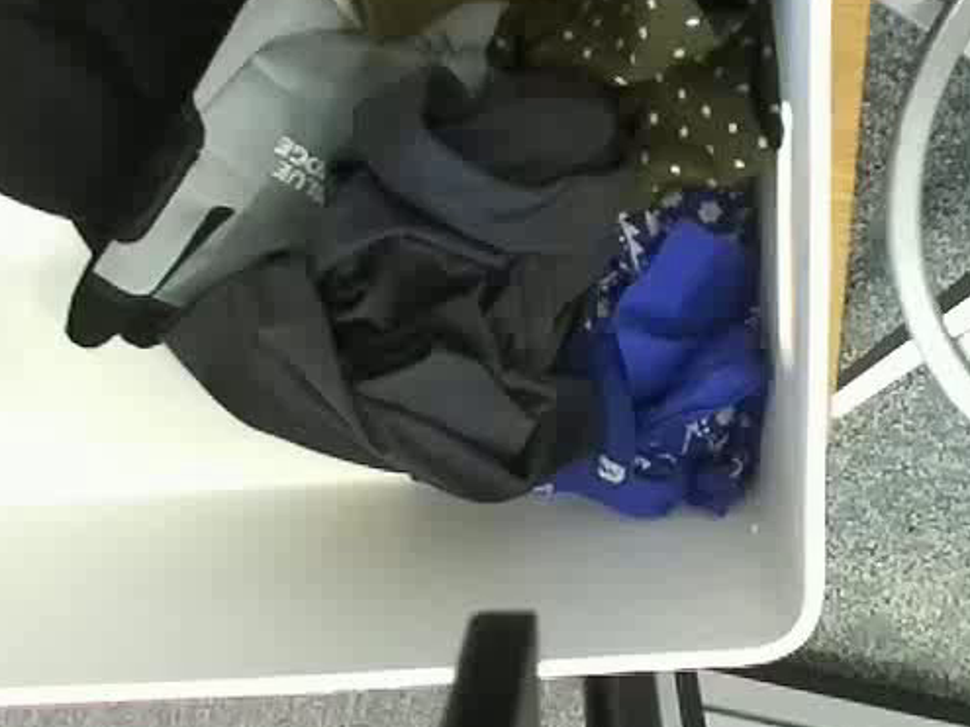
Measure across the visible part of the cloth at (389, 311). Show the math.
Physical size ≈ 14.8 cm
Edges: (371, 465), (419, 76)
Size in the image = √((419 - 371)² + (465 - 76)²) = 392 px
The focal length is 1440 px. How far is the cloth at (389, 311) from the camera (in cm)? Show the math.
Depth = focal length · physical size / size in the image = 1440 · 14.8 / 392 = 54.4 cm
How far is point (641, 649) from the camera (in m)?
0.54
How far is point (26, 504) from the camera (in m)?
0.66
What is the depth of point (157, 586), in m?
0.60
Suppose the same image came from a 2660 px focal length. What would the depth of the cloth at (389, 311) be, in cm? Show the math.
Depth = focal length · physical size / size in the image = 2660 · 14.8 / 392 = 100.4 cm
